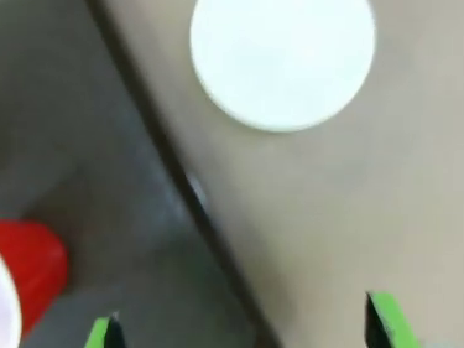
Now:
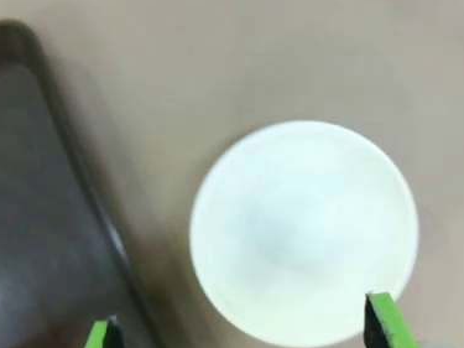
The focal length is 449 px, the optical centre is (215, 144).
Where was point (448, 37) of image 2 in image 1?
out of view
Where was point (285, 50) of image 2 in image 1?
out of view
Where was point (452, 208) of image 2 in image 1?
[411, 39]
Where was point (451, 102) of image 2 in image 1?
out of view
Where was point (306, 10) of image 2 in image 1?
out of view
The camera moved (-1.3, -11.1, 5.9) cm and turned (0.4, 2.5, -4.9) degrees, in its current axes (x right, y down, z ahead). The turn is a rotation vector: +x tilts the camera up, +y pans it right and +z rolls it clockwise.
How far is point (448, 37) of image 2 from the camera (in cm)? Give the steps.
In image 1: out of view, so can't triangulate
Depth ≈ 27.4 cm
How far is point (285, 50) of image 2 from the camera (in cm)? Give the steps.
In image 1: out of view, so can't triangulate
Depth ≈ 26.5 cm
